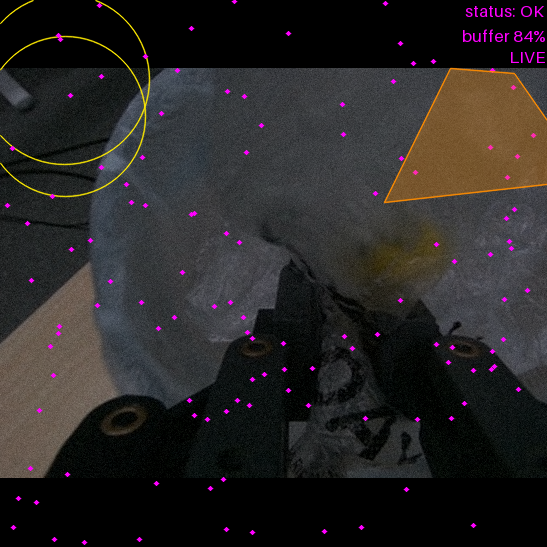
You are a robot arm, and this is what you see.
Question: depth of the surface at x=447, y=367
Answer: 0.066 m.

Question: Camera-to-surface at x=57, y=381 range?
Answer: 0.415 m.

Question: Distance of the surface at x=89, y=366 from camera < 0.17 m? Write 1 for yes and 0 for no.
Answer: 0

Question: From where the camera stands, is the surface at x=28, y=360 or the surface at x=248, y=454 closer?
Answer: The surface at x=248, y=454.

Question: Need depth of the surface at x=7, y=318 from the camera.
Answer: 1.160 m.

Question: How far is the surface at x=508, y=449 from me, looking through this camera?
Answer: 0.047 m.

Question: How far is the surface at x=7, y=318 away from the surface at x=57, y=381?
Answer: 0.926 m.

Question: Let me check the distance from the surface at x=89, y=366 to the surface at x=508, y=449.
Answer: 0.441 m.

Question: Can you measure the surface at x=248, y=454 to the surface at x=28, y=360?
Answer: 0.463 m.

